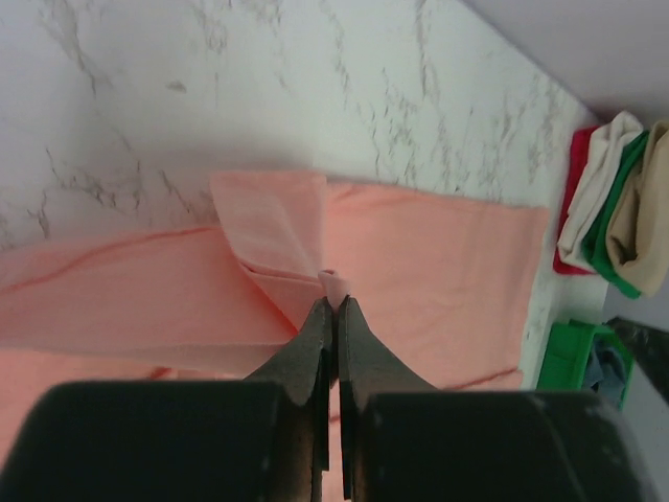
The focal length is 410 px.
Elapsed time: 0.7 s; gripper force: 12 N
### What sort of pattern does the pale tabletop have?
It has a marble-like pattern of grey veins and blotches.

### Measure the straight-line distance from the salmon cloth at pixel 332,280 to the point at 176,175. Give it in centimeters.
Roughly 16.6 centimeters.

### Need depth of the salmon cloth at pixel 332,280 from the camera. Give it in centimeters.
Roughly 14.6 centimeters.

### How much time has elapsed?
0.7 s

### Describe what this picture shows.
A dark gripper holds part of a salmon-pink cloth spread on a marbled surface, with a stack of folded cloths and a green container off to the right.

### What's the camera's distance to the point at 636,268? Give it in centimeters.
Roughly 50.8 centimeters.

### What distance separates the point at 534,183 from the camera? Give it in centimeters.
Roughly 53.8 centimeters.

